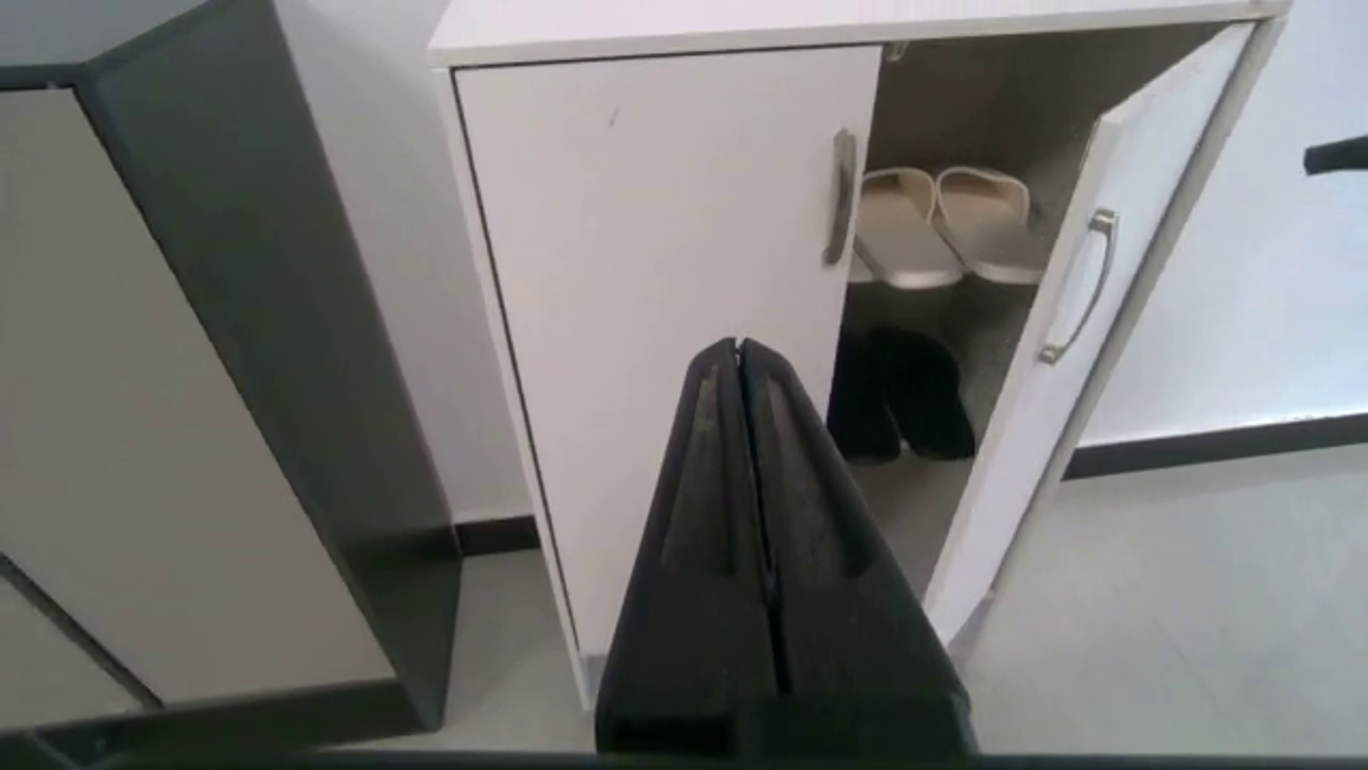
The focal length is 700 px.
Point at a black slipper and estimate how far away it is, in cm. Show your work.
Position in the image: (920, 371)
Endpoints: (885, 403), (957, 383)
Apparent size = √((957 − 885)² + (403 − 383)²) = 75 px
True size ≈ 8.1 cm
Distance from the camera = focal length × true size ÷ apparent size = 700 × 8.1 ÷ 75 = 75.6 cm
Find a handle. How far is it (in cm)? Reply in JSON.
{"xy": [847, 146], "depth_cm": 42.2}
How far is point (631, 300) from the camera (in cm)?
47.6
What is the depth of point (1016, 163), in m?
0.648
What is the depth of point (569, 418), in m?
0.539
